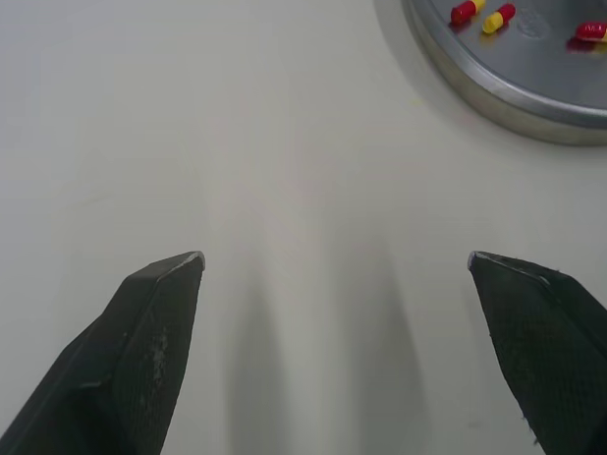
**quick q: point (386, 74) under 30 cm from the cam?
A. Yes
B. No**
A. Yes

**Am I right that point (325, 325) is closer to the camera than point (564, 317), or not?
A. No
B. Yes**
A. No

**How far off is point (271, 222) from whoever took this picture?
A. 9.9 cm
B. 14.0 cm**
B. 14.0 cm

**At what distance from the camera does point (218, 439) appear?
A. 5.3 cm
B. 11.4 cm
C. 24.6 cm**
B. 11.4 cm

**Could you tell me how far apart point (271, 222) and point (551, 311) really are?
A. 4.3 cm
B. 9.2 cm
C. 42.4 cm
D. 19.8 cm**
B. 9.2 cm

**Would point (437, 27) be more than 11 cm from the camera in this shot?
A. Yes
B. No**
A. Yes

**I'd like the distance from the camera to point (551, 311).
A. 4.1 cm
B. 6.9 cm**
B. 6.9 cm

